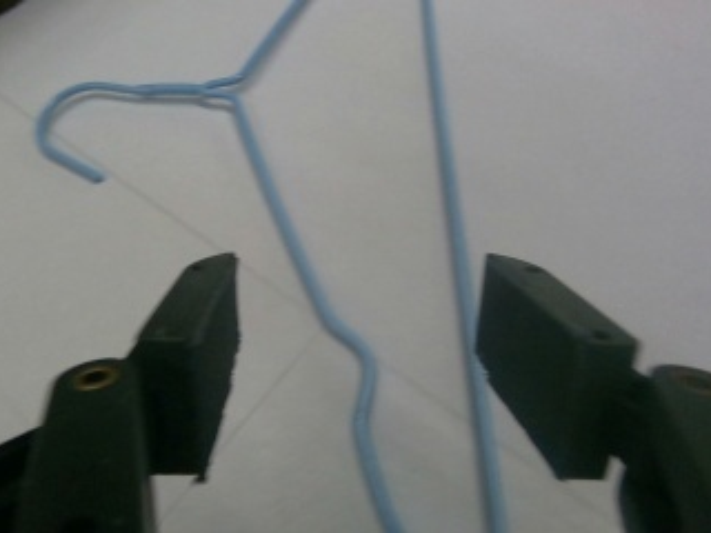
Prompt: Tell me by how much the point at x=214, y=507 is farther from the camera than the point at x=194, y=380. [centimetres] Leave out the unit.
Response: 7.9

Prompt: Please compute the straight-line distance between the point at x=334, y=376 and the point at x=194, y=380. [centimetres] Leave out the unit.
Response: 10.2

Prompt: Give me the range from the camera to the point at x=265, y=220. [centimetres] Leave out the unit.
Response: 19.9

